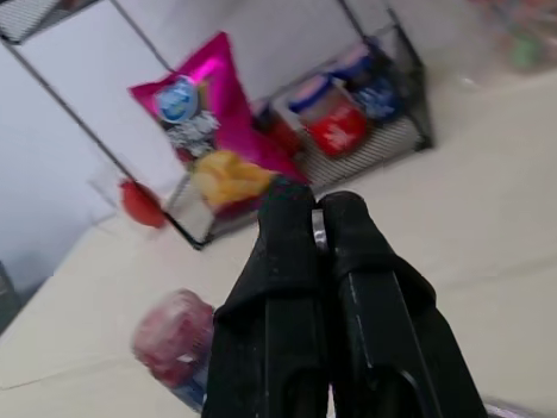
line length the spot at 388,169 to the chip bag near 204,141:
7.7 inches
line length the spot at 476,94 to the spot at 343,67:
5.3 inches
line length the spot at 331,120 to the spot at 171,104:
6.8 inches
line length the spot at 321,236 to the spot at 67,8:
19.6 inches
